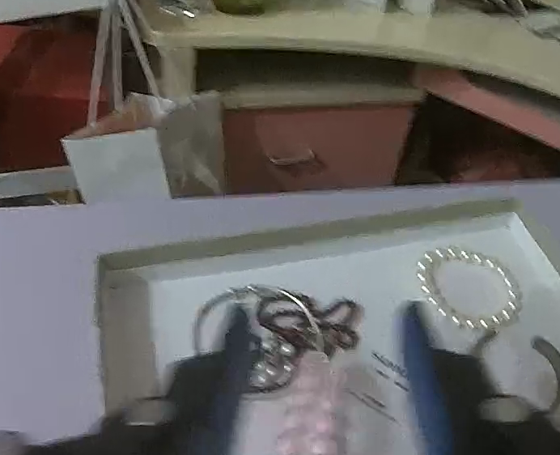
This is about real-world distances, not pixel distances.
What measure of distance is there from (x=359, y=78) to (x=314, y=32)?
13.2 cm

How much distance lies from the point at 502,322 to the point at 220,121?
17.40 inches

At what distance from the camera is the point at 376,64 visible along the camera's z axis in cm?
72.7

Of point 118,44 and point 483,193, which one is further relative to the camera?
point 118,44

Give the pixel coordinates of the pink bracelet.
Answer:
[310,438]

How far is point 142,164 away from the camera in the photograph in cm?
55.0

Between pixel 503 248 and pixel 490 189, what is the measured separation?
0.237ft

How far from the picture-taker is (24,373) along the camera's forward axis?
243mm

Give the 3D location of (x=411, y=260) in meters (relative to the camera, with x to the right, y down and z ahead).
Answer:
(0.087, 0.022, 0.324)

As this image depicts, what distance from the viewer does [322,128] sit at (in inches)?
28.33

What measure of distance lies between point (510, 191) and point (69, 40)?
606 millimetres

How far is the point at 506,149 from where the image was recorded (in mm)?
948

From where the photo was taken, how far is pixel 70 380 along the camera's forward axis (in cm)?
24.6

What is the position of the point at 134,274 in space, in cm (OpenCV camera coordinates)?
(-8.7, 2.9, 28.7)

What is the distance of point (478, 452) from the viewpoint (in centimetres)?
6.8

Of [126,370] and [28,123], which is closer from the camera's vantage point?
[126,370]

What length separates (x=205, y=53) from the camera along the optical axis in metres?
0.67

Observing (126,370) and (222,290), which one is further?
(222,290)

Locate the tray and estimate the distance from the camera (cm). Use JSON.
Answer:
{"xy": [134, 271], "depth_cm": 28.6}
